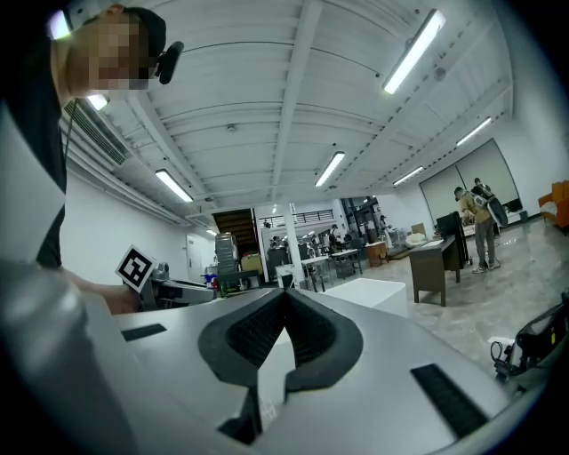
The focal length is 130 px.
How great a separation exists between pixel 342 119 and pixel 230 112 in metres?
1.69

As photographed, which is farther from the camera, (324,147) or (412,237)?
(412,237)

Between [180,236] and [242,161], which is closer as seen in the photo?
[242,161]

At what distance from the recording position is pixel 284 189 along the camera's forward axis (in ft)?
13.23

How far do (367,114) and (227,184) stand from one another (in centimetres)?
325.1

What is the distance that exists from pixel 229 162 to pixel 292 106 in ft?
5.17

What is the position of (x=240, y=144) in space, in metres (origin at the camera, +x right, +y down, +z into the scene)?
(-0.758, -1.340, 1.998)

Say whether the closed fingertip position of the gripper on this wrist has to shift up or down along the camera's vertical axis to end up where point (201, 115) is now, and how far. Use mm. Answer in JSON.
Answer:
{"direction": "up", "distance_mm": 1476}

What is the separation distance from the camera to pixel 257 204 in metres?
4.06

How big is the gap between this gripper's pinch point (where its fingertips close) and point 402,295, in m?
1.50

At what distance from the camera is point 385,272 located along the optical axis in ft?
10.37

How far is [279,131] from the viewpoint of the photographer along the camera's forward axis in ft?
5.87

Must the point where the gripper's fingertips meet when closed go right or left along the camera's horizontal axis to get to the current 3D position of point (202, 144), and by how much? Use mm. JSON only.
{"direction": "left", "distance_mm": 1326}

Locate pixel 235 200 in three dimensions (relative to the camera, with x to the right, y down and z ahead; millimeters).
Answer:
(-1546, -745, 3933)

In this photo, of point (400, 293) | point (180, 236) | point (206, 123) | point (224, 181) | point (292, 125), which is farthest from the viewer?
point (180, 236)

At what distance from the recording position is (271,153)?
7.827 feet

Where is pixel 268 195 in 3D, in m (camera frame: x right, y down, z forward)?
(-0.555, -0.893, 4.096)

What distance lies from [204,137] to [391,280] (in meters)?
4.53

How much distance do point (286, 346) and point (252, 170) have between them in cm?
298.1

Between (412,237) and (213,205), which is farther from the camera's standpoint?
(412,237)

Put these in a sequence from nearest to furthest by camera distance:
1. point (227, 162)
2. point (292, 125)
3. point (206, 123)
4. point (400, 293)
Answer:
point (400, 293) → point (206, 123) → point (292, 125) → point (227, 162)

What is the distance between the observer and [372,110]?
1553 millimetres

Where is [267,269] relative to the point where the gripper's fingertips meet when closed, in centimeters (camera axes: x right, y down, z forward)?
(-56.4, 130.4, 384.7)

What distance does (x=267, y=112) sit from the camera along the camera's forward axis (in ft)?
4.99

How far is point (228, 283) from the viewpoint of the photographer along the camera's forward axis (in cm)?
346.7

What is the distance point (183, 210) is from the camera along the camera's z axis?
3647mm

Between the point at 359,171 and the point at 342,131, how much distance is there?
1882 millimetres
